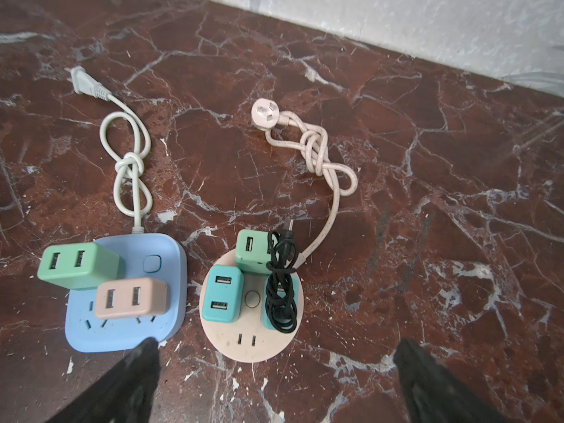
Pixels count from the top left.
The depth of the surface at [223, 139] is 321 millimeters.
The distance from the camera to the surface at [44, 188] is 272 millimeters.
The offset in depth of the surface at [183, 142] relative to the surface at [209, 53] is -60 millimeters.
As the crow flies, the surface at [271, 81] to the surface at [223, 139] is 123 millimeters.
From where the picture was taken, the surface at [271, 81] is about 365 millimeters away.
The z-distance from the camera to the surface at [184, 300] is 234 millimeters.
